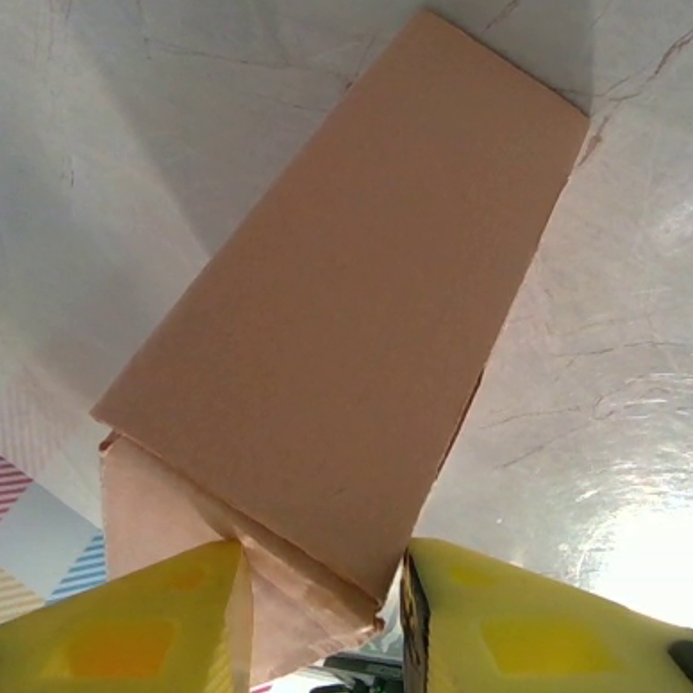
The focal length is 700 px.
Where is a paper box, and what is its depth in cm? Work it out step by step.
Location: (284, 415)
Edge pixels: (216, 254), (459, 424)
Size in pixels = √((459 - 216)² + (424 - 254)²) = 297 px
Physical size ≈ 4.0 cm
Distance = focal length × physical size / size in pixels = 700 × 4.0 / 297 = 9.4 cm
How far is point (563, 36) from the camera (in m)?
0.13
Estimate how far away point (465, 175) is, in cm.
11.3
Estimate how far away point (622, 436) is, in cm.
19.9
